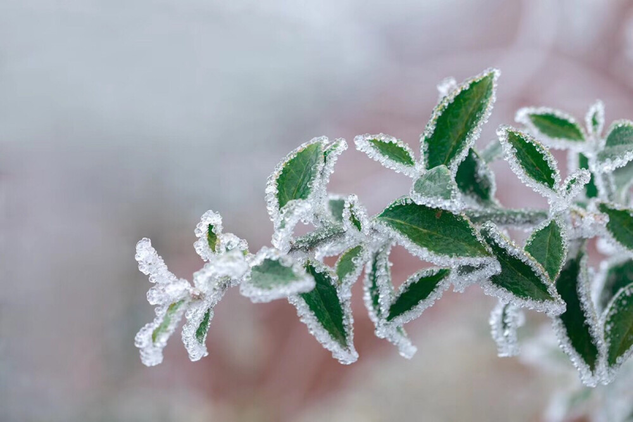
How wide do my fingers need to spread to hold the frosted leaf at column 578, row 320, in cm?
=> 0.7 centimeters
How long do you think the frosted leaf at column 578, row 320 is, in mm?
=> 20 millimeters
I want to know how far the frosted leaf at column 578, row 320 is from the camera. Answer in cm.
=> 12.6 centimeters
